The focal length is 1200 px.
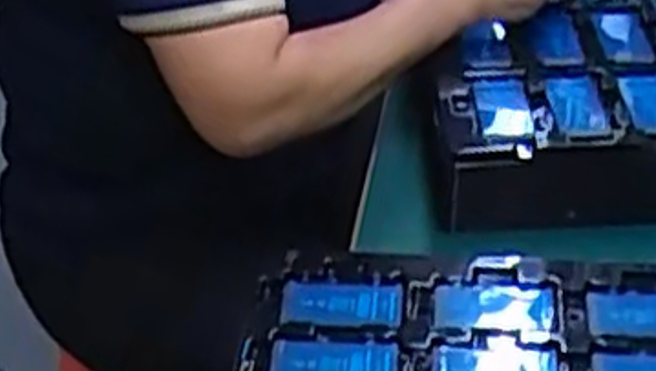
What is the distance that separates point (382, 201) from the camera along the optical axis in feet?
3.31

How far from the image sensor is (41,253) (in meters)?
1.16

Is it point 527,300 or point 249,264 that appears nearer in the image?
point 527,300

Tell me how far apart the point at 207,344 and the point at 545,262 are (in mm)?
369

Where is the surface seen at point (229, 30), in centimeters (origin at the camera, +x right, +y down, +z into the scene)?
(-7.6, -12.0, 95.0)

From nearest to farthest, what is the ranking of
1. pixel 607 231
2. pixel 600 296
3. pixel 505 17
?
pixel 600 296, pixel 607 231, pixel 505 17

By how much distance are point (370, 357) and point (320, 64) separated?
0.30 meters

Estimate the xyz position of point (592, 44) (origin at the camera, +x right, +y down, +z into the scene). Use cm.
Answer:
(23.2, -12.3, 104.7)

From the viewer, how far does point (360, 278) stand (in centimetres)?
87.5

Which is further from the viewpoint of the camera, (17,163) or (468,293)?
(17,163)

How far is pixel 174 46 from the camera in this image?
0.97 meters

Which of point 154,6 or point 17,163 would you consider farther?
point 17,163

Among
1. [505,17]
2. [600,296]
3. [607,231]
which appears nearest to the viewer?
[600,296]

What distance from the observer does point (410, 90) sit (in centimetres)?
101.3

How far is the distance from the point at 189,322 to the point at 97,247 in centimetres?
11.0

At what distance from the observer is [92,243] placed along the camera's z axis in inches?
44.15

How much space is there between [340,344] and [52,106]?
0.39 m

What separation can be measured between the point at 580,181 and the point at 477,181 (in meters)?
0.08

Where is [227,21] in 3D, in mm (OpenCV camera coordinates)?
(-77, -126, 946)

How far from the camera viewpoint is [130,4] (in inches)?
38.59

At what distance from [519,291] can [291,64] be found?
0.881 feet

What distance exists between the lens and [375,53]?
1.02 meters

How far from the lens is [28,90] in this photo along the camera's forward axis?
1.08 meters
